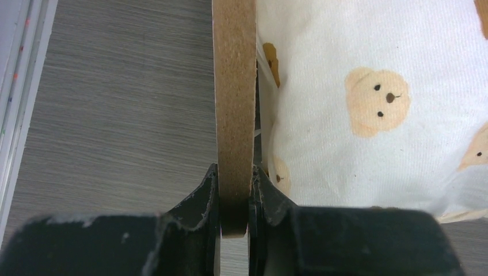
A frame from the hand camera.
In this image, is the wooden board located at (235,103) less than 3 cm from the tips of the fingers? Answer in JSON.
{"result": false}

